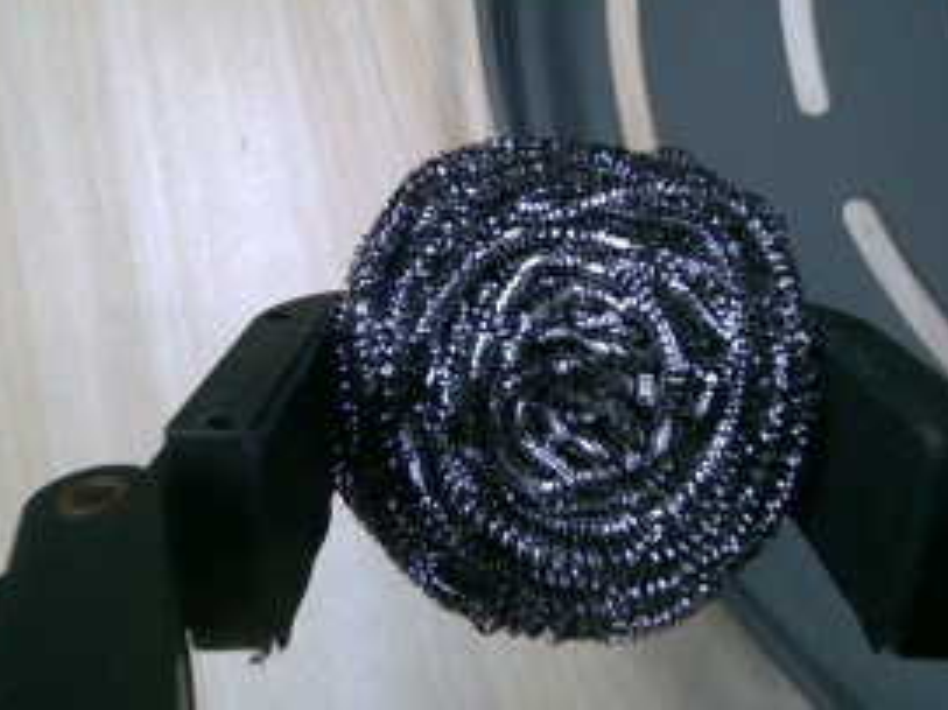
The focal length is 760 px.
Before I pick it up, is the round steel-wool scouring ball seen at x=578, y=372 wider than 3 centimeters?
Yes
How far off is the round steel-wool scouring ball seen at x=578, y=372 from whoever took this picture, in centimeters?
It's about 6.5 centimeters away.
